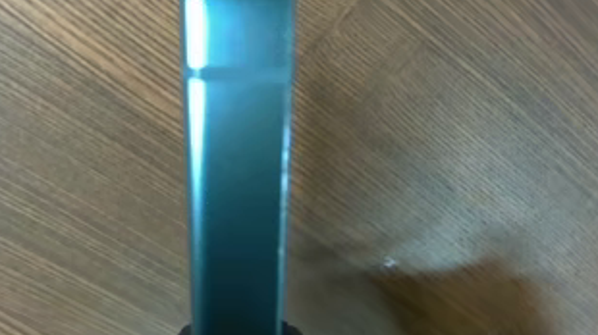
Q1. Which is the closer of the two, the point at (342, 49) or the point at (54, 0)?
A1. the point at (54, 0)

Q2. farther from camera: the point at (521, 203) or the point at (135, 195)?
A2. the point at (521, 203)

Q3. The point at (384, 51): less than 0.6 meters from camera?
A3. yes

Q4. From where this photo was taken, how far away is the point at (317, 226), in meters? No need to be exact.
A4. ~0.31 meters

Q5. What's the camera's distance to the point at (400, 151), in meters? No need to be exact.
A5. ~0.30 meters

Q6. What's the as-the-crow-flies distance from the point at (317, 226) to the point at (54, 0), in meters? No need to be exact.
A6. ~0.16 meters

